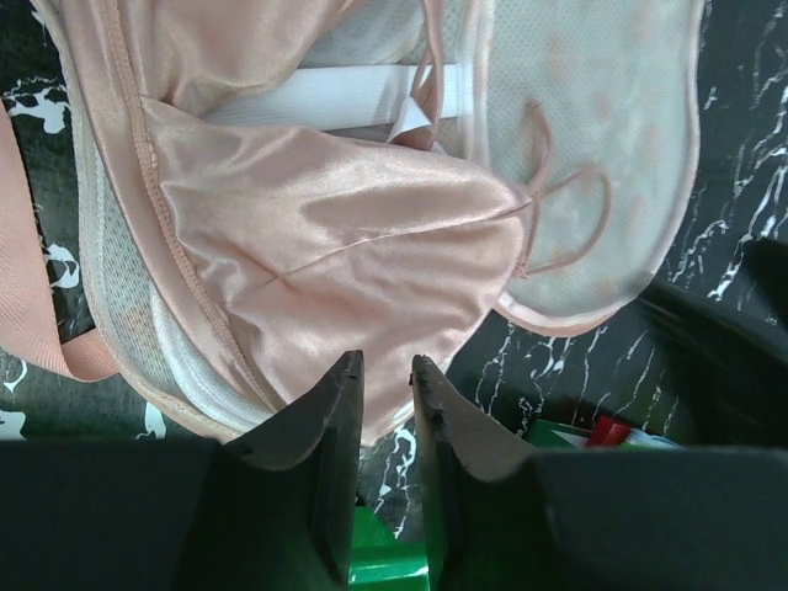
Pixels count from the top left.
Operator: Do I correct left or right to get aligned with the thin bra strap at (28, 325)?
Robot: Easy: left.
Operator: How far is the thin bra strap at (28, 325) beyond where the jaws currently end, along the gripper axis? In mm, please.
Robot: It's 22 millimetres.
